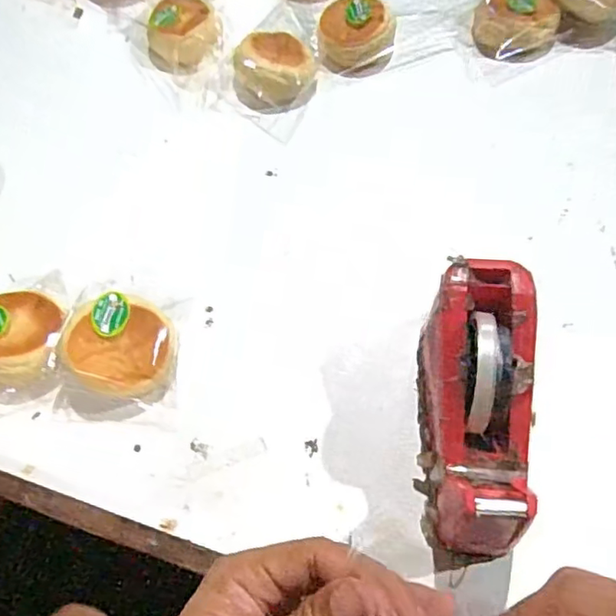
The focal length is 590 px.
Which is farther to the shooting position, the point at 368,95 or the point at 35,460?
the point at 368,95

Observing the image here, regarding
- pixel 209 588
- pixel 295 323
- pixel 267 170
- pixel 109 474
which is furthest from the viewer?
pixel 267 170

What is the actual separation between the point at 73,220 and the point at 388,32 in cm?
39.9

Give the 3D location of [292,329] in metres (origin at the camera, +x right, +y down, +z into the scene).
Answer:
(-0.015, 0.020, 0.545)

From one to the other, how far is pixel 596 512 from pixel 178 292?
0.40 m

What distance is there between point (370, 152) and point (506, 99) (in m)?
0.17

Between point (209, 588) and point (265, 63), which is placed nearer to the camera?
point (209, 588)

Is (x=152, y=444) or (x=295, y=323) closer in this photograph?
(x=152, y=444)

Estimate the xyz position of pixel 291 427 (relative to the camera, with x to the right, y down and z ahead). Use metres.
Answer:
(-0.014, 0.102, 0.502)

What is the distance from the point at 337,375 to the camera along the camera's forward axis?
520 millimetres

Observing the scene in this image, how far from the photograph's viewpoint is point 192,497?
47.7 cm

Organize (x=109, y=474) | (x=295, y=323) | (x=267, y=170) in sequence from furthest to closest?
(x=267, y=170) → (x=295, y=323) → (x=109, y=474)

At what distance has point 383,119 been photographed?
64.9 centimetres

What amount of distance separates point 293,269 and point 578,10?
44.8cm

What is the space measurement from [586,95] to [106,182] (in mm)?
532

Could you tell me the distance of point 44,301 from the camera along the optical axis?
1.754 feet

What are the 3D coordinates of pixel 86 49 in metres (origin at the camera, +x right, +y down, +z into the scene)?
(-0.263, -0.307, 0.696)

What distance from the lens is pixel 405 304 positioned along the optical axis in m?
0.55

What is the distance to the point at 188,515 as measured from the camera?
0.47 m

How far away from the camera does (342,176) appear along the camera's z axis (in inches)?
24.37

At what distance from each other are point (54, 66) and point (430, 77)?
1.444 ft

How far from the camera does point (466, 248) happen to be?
1.853 feet

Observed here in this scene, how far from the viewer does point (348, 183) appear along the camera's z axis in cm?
61.5
